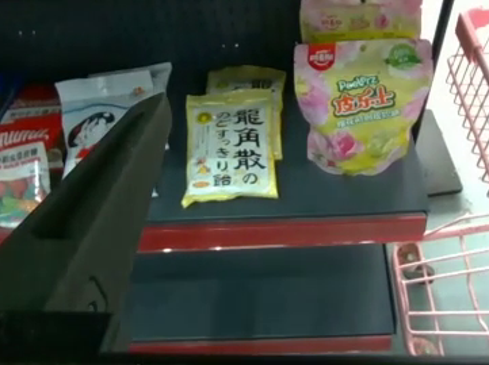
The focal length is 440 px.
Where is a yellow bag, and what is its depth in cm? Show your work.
Pixel: (229, 164)
Edge pixels: (187, 149), (271, 145)
Size in pixels = √((271 - 187)² + (149 - 145)²) = 84 px
Physical size ≈ 12.1 cm
Distance from the camera = focal length · physical size / size in pixels = 440 · 12.1 / 84 = 63.4 cm
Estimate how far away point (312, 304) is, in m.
0.917
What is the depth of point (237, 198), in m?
0.614
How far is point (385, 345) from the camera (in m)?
0.880
